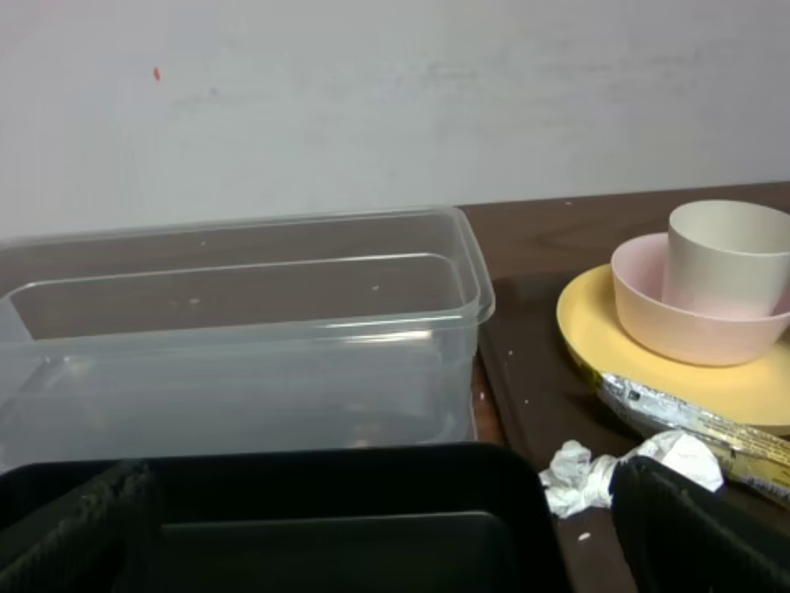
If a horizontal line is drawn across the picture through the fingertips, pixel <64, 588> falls below it.
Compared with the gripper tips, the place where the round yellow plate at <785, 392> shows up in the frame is higher.
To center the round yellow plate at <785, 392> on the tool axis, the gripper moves 0.244 metres right and 0.120 metres down.
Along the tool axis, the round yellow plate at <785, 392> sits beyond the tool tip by 0.192 metres.
